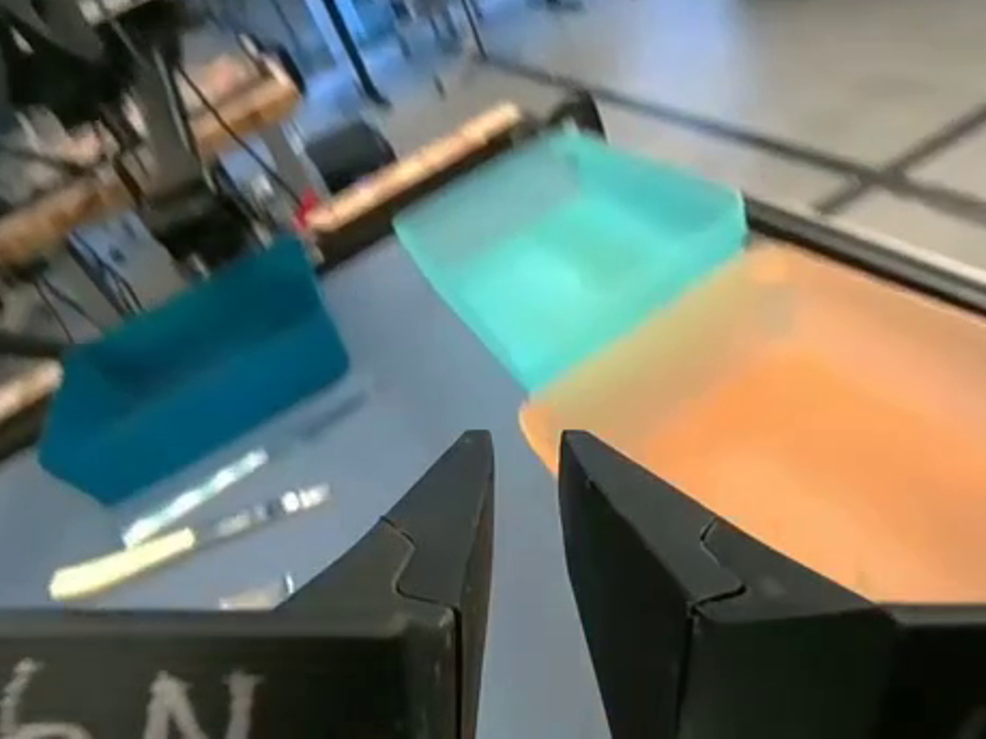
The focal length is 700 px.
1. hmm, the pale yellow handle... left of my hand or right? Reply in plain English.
Confirmed: left.
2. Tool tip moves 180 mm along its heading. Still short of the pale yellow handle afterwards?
Yes
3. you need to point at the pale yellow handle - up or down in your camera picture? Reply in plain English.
That's a move down.
